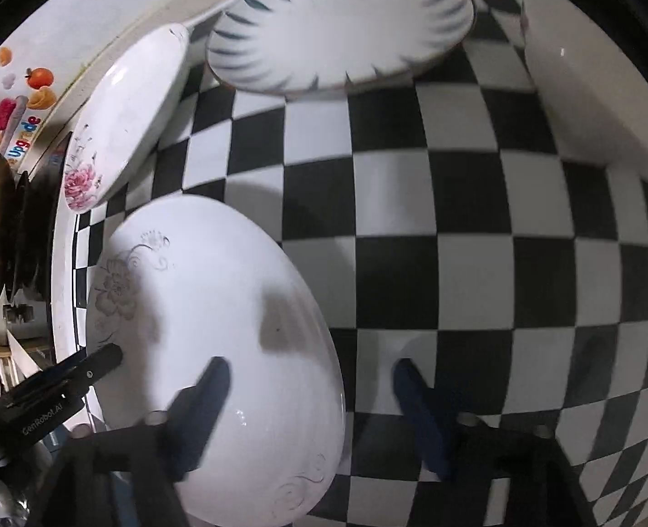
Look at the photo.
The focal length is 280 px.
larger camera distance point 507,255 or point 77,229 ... point 77,229
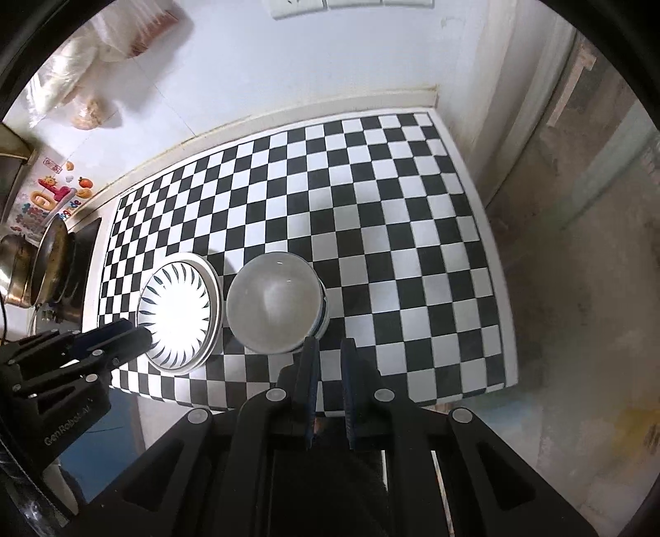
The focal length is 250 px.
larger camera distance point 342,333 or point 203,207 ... point 203,207
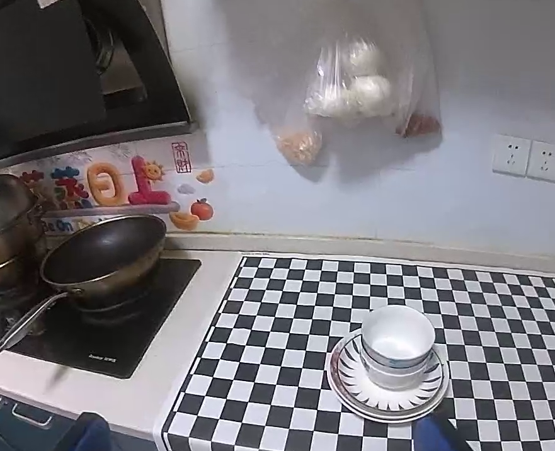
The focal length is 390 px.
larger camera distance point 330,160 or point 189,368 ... point 330,160
